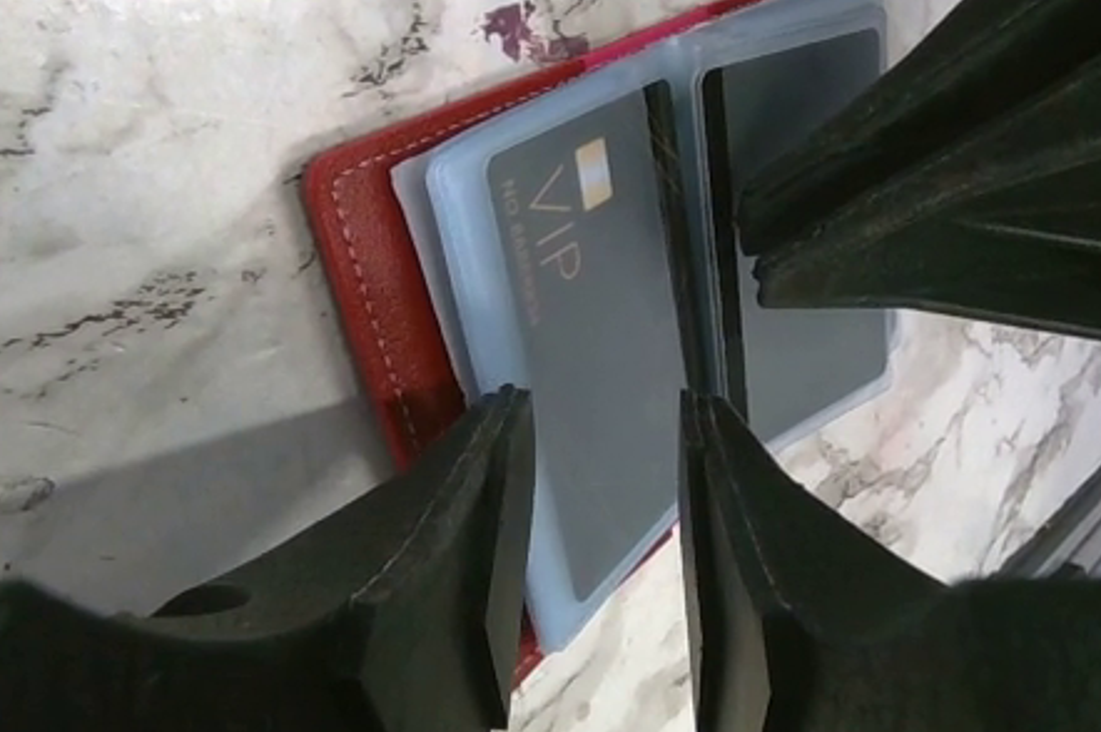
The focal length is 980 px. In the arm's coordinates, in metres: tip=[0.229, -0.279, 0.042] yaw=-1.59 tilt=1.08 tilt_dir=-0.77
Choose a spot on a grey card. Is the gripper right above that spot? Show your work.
Grey card: at (591, 305)
Spot straight below the gripper: (469, 384)
Error right in the picture ~ 0.019 m
Error up in the picture ~ 0.012 m
Picture right, in the arm's axes = (cos(yaw), sin(yaw)) = (cos(-1.59), sin(-1.59)) = (-0.019, -1.000)
Picture up, in the arm's axes = (-sin(yaw), cos(yaw)) = (1.000, -0.019)
Move = error right * picture right + error up * picture up = 0.019 * (-0.019, -1.000) + 0.012 * (1.000, -0.019) = (0.012, -0.019) m
New position = tip + move = (0.229, -0.279) + (0.012, -0.019) = (0.241, -0.298) m
Distance to move = sqrt(0.012**2 + (-0.019)**2) = 0.022 m
Lined up (within 0.02 m)? 0.022 >= 0.02, so no
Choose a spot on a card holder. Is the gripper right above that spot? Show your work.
Card holder: at (379, 270)
Spot straight below the gripper: (469, 384)
Error right in the picture ~ -0.022 m
Error up in the picture ~ 0.024 m
Picture right, in the arm's axes = (cos(yaw), sin(yaw)) = (cos(-1.59), sin(-1.59)) = (-0.019, -1.000)
Picture up, in the arm's axes = (-sin(yaw), cos(yaw)) = (1.000, -0.019)
Move = error right * picture right + error up * picture up = -0.022 * (-0.019, -1.000) + 0.024 * (1.000, -0.019) = (0.024, 0.022) m
New position = tip + move = (0.229, -0.279) + (0.024, 0.022) = (0.253, -0.257) m
Distance to move = sqrt(0.024**2 + 0.022**2) = 0.033 m
Lined up (within 0.02 m)? 0.033 >= 0.02, so no
